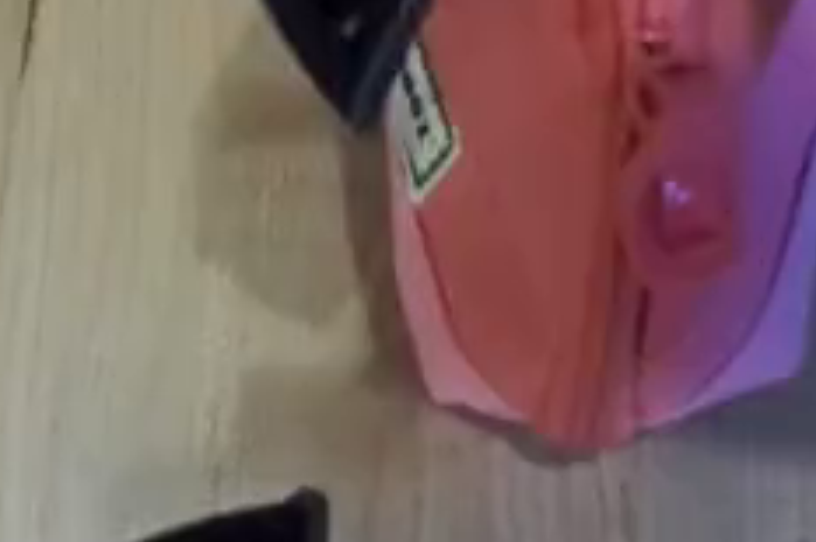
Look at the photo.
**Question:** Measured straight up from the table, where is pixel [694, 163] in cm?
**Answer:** roughly 8.4cm

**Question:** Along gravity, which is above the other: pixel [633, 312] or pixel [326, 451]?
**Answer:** pixel [633, 312]

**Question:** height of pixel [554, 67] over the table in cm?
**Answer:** roughly 8.1cm

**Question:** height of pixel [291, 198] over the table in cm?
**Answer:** roughly 0.0cm

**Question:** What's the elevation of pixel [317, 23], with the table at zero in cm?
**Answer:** roughly 12.3cm

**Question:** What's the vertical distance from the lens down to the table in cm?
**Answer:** roughly 25.5cm

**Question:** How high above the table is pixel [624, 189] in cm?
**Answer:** roughly 8.2cm

